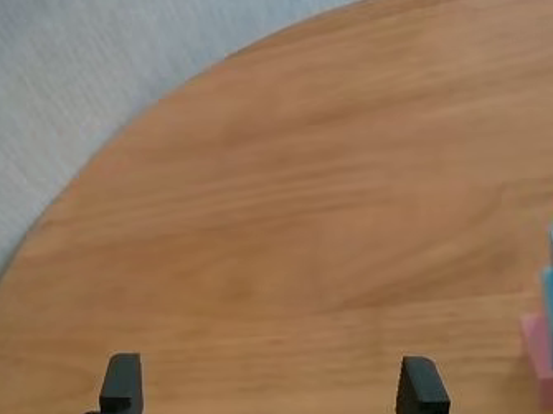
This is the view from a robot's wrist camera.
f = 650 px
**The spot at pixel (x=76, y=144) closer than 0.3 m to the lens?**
Nope.

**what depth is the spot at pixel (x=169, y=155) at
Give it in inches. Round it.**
20 in.

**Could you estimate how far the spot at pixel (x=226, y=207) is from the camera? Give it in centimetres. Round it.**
44 cm.

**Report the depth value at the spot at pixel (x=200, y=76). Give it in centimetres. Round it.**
56 cm.

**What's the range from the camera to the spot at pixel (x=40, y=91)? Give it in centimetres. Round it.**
48 cm.

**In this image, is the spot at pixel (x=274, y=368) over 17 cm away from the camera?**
Yep.

